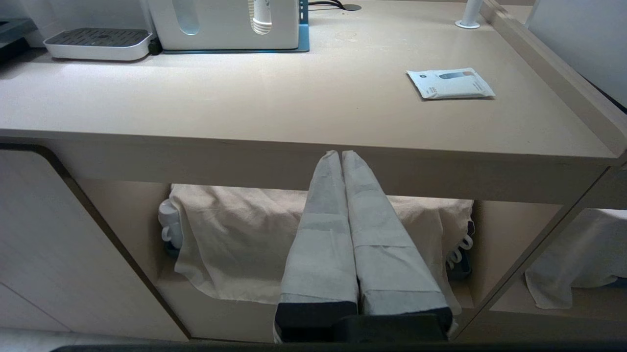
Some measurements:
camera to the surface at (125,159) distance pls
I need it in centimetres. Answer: 48.6
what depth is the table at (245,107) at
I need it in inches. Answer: 19.5
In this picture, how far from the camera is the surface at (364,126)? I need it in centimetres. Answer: 46.1
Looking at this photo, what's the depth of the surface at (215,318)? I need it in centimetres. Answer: 92.5
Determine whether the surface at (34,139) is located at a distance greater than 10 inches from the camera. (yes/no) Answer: Yes
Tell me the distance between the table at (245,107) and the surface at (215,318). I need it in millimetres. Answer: 693
